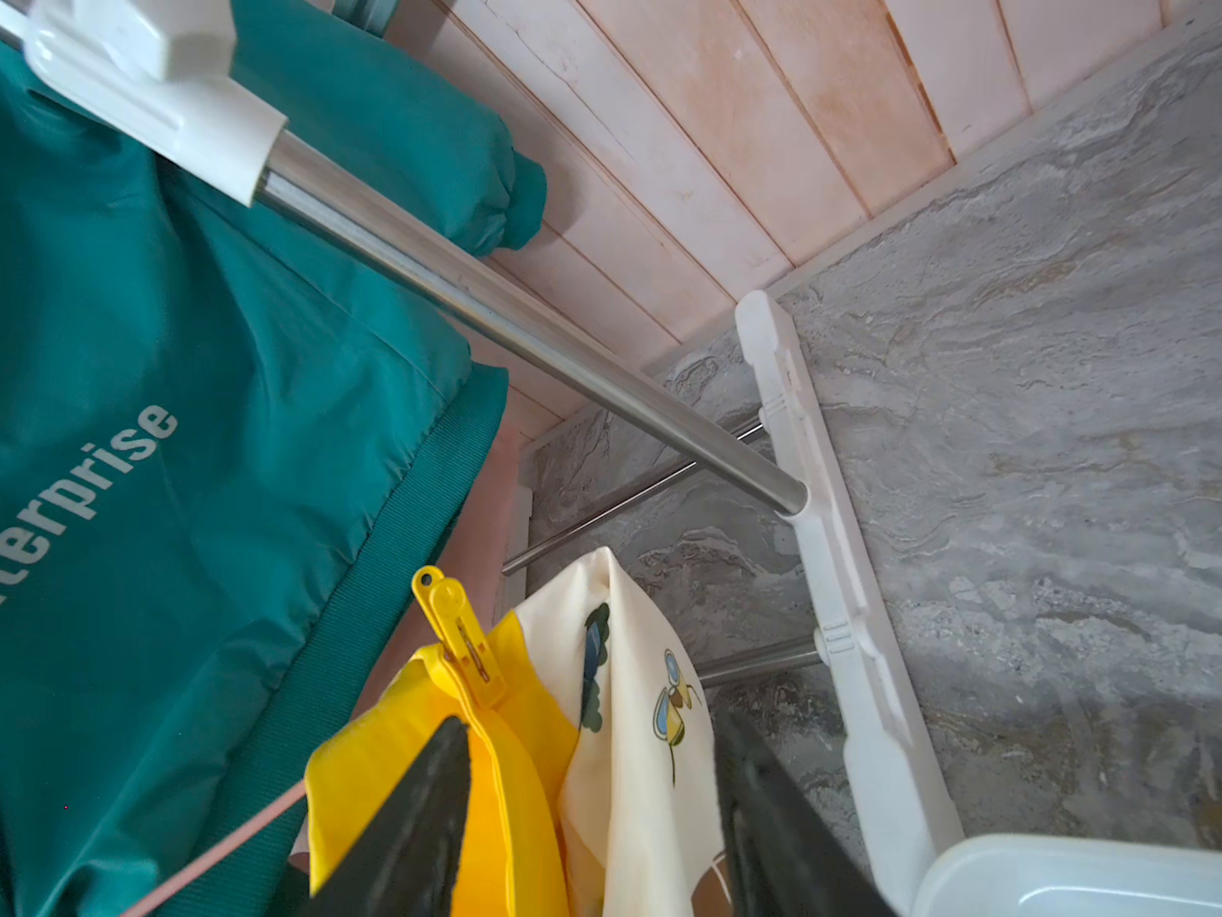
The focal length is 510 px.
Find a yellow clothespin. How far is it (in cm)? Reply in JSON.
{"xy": [441, 597], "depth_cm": 18.5}
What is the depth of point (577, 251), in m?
0.493
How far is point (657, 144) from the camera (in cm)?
40.4
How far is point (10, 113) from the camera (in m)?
0.217
